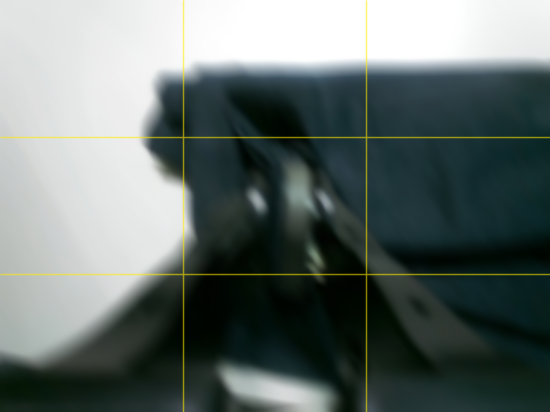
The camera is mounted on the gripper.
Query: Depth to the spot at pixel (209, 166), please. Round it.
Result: 14 cm
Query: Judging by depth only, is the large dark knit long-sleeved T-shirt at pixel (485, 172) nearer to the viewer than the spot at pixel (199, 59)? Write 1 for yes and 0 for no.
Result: 1
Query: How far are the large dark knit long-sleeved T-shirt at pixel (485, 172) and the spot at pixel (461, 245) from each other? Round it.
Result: 3 cm
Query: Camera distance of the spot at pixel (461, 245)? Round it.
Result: 11 cm
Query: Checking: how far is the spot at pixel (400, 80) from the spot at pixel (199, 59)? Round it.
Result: 10 cm
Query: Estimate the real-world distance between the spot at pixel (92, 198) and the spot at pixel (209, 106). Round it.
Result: 9 cm
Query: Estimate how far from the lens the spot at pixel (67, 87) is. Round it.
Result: 18 cm
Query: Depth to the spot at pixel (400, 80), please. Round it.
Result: 13 cm
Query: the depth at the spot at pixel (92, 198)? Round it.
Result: 17 cm
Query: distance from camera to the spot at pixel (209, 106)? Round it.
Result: 13 cm
